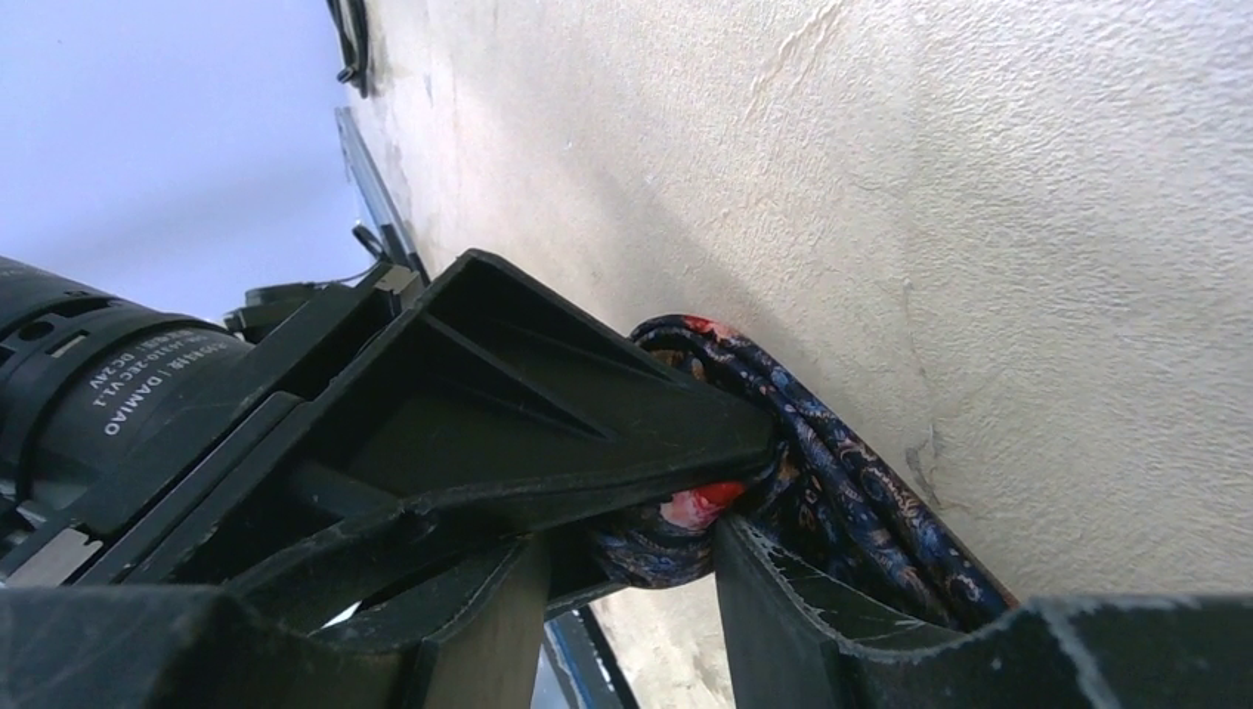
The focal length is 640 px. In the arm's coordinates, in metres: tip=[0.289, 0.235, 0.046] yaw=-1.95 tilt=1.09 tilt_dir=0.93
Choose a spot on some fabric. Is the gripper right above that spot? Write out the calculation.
Fabric: at (828, 502)
Going straight down, the gripper lands at: (627, 520)
Gap right in the image ≈ 0.027 m
Gap up in the image ≈ 0.013 m
Image right, in the arm's axes = (cos(yaw), sin(yaw)) = (cos(-1.95), sin(-1.95)) = (-0.370, -0.929)
Image up, in the arm's axes = (-sin(yaw), cos(yaw)) = (0.929, -0.370)
Move = gap right × image right + gap up × image up = 0.027 × (-0.370, -0.929) + 0.013 × (0.929, -0.370) = (0.002, -0.030) m
Goal = tip + move = (0.289, 0.235) + (0.002, -0.030) = (0.291, 0.205) m
Length of the move = √(0.002² + (-0.030)²) = 0.030 m
Lined up (within 0.02 m)? 0.030 ≥ 0.02, so no
